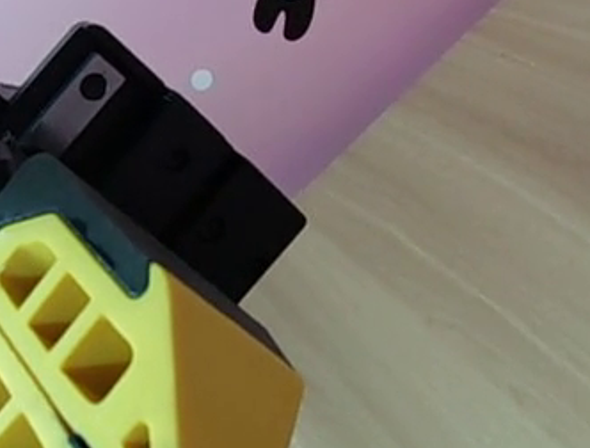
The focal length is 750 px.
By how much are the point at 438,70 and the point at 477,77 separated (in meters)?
0.06

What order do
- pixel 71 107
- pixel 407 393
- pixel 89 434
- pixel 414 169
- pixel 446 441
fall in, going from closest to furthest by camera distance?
pixel 89 434
pixel 71 107
pixel 446 441
pixel 407 393
pixel 414 169

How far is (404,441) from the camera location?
523mm

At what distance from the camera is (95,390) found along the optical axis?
9.9 centimetres

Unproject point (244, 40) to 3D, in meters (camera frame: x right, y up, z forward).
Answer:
(-0.051, 0.196, 0.782)

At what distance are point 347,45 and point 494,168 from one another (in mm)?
265

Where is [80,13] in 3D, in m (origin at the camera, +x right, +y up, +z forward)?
(-0.205, 0.210, 0.695)

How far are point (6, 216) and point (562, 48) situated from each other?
0.69 m

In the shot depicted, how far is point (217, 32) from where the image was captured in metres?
0.77

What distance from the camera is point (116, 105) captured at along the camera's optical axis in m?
0.15

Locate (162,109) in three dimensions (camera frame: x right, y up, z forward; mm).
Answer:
(-27, 24, 152)

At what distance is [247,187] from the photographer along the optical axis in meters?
0.16

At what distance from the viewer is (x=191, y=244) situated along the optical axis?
0.516ft

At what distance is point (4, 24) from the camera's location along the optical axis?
664 millimetres

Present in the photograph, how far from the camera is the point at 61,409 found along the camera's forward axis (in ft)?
0.32

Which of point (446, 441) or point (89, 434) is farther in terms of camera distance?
point (446, 441)

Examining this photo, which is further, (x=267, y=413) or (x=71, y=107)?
(x=71, y=107)

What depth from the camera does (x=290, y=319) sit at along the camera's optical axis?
0.67m

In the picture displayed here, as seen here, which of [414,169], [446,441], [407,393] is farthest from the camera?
[414,169]

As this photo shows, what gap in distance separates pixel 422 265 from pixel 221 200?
0.48 metres

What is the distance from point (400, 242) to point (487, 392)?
185 millimetres

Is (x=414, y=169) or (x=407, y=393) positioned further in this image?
(x=414, y=169)

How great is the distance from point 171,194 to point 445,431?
0.41 meters
